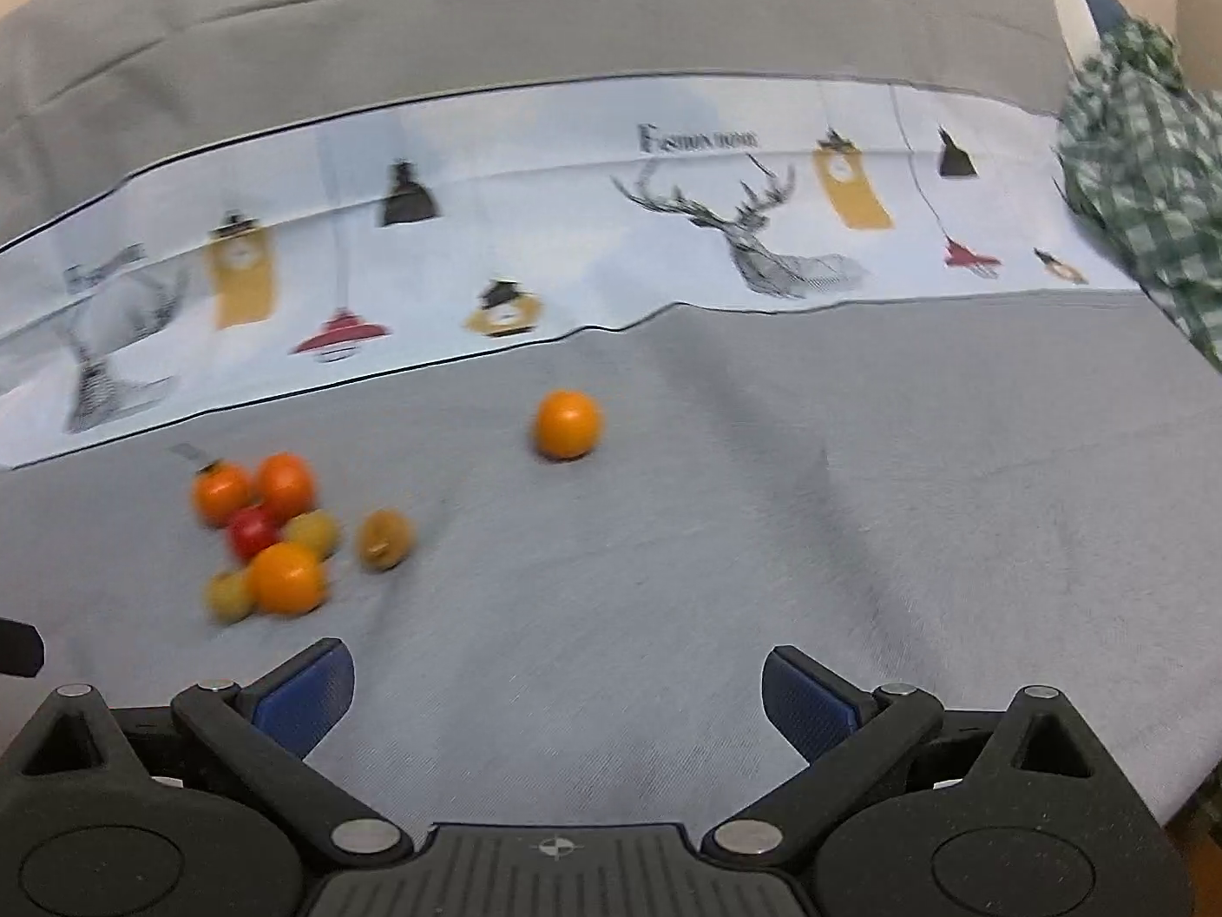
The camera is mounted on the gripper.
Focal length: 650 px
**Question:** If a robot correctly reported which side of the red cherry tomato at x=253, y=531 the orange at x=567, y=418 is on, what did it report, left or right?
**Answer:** right

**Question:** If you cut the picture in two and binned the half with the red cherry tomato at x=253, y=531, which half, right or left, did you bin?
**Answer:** left

